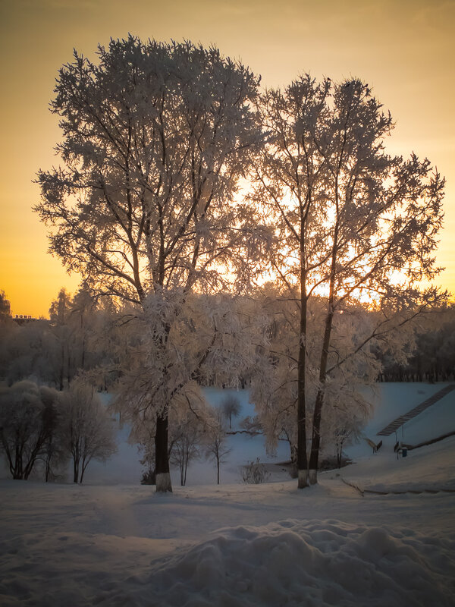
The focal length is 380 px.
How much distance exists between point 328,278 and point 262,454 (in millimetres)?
35349

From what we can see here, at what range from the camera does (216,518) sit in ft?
25.5

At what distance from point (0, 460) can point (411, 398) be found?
44.9 meters

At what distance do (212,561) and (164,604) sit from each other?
653 millimetres

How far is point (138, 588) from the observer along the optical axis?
3943 mm

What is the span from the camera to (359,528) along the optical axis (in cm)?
505

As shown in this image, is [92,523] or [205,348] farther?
[205,348]

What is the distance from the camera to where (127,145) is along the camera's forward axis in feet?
37.1

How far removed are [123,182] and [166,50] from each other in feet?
12.0

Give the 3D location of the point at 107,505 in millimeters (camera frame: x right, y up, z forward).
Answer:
(-2771, -4658, 8734)

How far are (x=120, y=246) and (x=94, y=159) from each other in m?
2.45

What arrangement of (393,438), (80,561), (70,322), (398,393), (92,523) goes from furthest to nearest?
(398,393), (393,438), (70,322), (92,523), (80,561)

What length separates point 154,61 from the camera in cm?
974

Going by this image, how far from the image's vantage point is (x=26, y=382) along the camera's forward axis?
28375 millimetres

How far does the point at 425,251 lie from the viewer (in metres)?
11.8

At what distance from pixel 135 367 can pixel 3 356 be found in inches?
2124

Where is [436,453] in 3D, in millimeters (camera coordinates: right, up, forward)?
(8977, -6435, 16281)

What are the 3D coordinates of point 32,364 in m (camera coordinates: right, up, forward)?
(-29.52, -9.26, 57.50)

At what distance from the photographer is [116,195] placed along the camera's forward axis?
36.0ft

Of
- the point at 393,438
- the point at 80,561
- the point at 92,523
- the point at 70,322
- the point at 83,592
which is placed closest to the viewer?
the point at 83,592

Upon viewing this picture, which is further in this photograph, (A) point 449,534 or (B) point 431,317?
(B) point 431,317

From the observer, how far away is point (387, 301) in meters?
12.3

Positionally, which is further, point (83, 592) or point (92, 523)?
point (92, 523)
